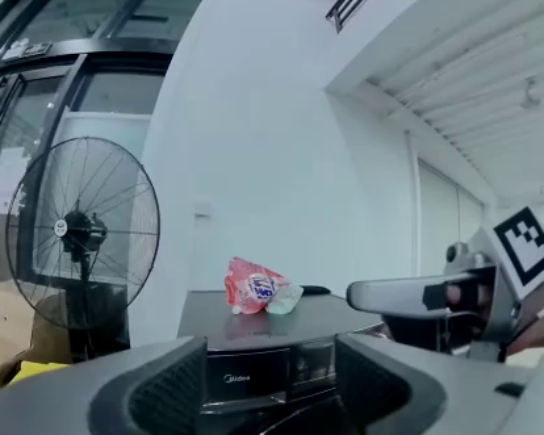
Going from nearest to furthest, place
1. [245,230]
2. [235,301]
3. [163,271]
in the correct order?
[235,301], [163,271], [245,230]

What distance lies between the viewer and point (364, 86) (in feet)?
5.291

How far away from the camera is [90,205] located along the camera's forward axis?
712mm

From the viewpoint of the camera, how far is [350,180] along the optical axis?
4.850ft

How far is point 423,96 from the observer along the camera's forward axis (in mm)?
1566

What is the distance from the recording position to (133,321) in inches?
32.83

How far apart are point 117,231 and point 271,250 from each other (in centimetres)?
84.2

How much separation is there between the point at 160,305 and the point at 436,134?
328.4 centimetres

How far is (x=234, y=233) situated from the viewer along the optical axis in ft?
3.673

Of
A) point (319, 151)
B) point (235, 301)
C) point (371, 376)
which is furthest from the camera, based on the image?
point (319, 151)

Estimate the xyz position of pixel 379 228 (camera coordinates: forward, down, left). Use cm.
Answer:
(153.1, 7.6, -89.2)

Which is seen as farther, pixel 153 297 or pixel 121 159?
pixel 153 297

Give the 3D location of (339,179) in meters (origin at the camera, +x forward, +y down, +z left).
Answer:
(1.441, -0.291, -0.506)

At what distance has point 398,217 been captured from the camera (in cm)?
165.7

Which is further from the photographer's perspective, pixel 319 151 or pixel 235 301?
pixel 319 151

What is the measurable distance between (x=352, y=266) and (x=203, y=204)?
1.118 m

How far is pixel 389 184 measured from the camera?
65.42 inches

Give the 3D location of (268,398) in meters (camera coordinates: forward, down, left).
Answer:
(0.286, 0.341, 0.006)

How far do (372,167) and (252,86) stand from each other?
1.157 metres

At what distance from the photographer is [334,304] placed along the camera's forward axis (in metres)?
0.633

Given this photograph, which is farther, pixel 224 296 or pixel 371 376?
pixel 224 296

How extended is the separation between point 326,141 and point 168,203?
3.859ft

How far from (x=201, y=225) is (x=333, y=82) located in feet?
4.940
